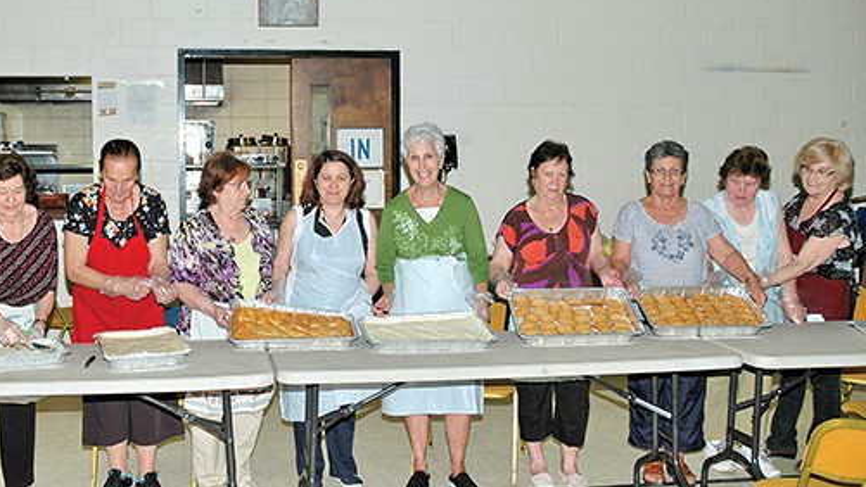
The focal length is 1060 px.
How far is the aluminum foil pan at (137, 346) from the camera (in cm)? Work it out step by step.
Opposite edges: (100, 355), (190, 346)
True span ≈ 29.3 cm
Span in the image = √((190 - 100)² + (355 - 346)²) = 90 px
Distance = focal length × true span / span in the image = 1060 × 29.3 / 90 = 345.1 cm
